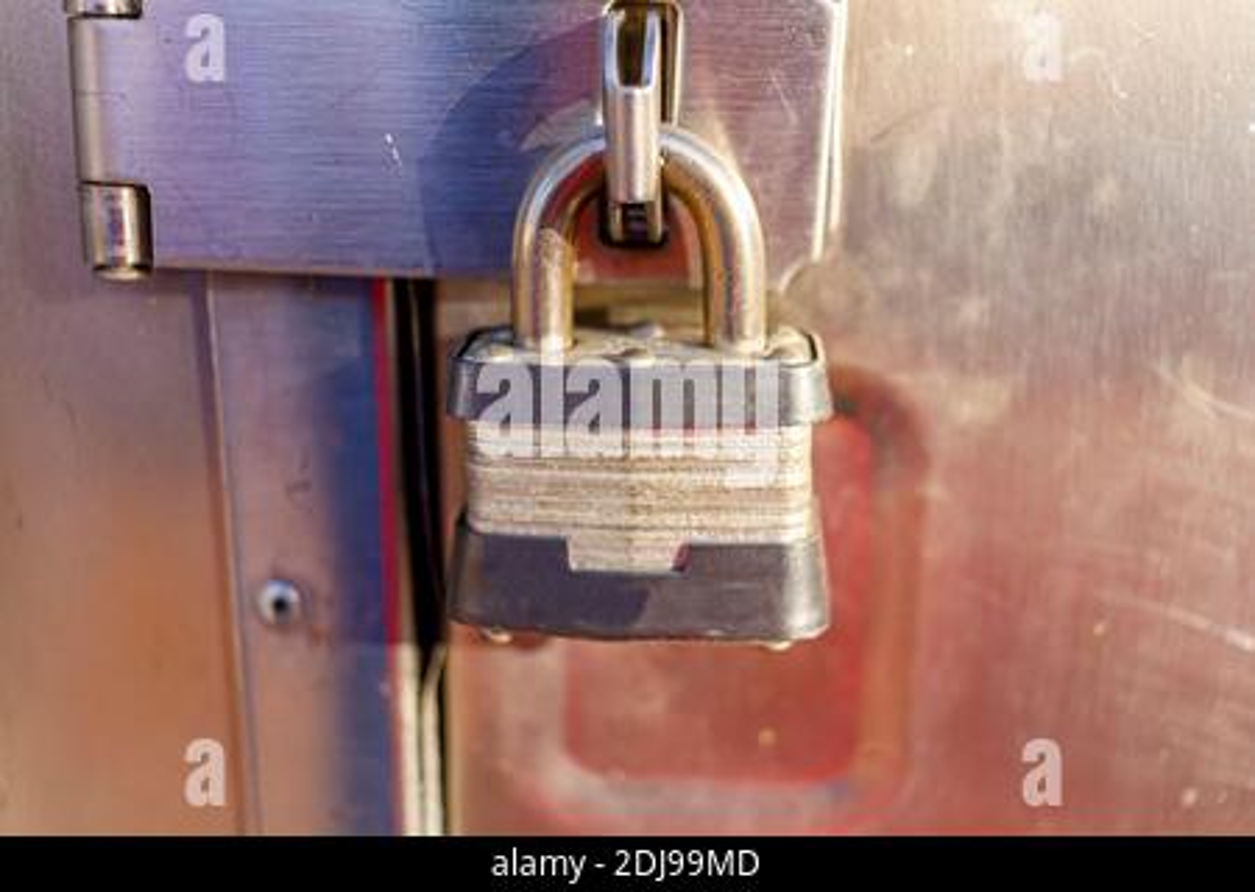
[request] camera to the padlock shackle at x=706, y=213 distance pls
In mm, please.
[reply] Roughly 231 millimetres
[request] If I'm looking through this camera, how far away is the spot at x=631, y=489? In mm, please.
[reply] Roughly 234 millimetres
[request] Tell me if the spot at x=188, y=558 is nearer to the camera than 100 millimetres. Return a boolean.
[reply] False
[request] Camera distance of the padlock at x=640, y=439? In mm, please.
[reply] Roughly 231 millimetres
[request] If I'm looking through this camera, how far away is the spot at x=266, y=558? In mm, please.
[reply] Roughly 262 millimetres
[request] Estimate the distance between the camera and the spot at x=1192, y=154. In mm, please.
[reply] Roughly 241 millimetres
